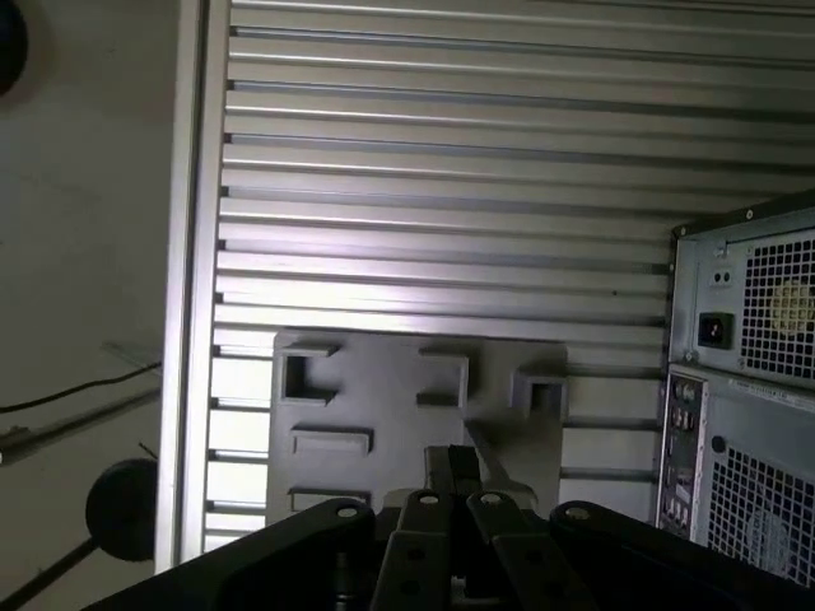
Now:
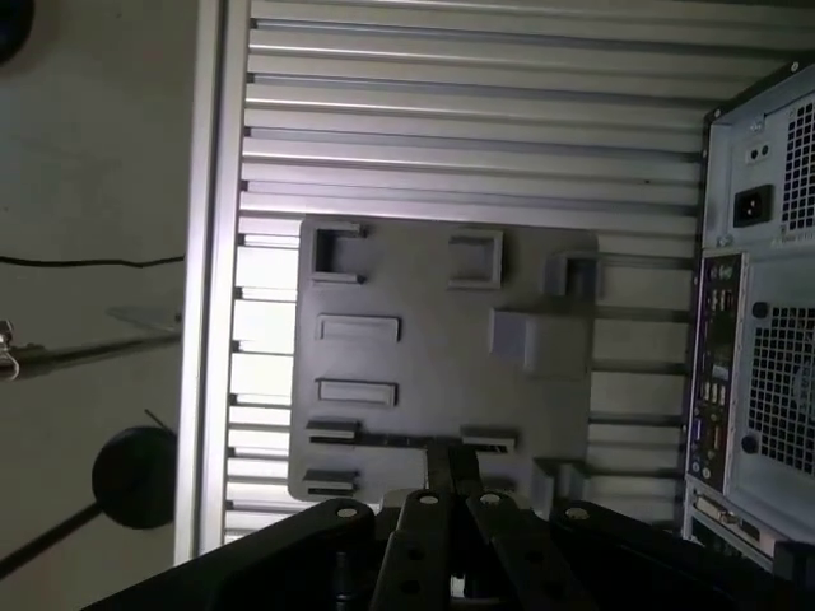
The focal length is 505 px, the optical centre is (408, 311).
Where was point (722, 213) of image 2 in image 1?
[688, 327]
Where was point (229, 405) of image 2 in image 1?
[206, 512]
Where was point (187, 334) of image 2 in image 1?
[164, 443]
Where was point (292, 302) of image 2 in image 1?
[266, 411]
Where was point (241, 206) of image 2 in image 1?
[216, 318]
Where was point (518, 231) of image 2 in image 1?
[488, 344]
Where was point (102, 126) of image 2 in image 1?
[95, 162]
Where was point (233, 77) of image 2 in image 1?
[207, 190]
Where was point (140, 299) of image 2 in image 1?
[134, 334]
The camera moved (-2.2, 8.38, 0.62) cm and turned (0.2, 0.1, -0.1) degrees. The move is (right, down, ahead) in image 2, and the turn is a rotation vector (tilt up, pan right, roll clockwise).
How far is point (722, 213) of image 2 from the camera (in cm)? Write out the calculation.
Match in image 1: (688, 327)
Lens distortion: small
Without the rotation = (688, 327) rotated by (-0.2, -0.1, 0.1) degrees = (687, 329)
Disparity in y = 329 - 213 = 116 px
Pixels from centre = 329 - 311 = 18 px
Depth = (focal length * move down - pixels from centre * move ahead) / disparity = (505 * 8.38 - 18 * 0.62) / 116 = (4231.9 - 11.16) / 116 = 4220.74 / 116 = 36.4 cm
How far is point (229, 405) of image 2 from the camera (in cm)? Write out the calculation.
Match in image 1: (206, 512)
Lens distortion: small
Without the rotation = (206, 512) rotated by (-0.2, -0.1, 0.1) degrees = (204, 514)
Disparity in y = 514 - 405 = 109 px
Pixels from centre = 514 - 311 = 203 px
Depth = (focal length * move down - pixels from centre * move ahead) / disparity = (505 * 8.38 - 203 * 0.62) / 109 = (4231.9 - 125.86) / 109 = 4106.04 / 109 = 37.7 cm
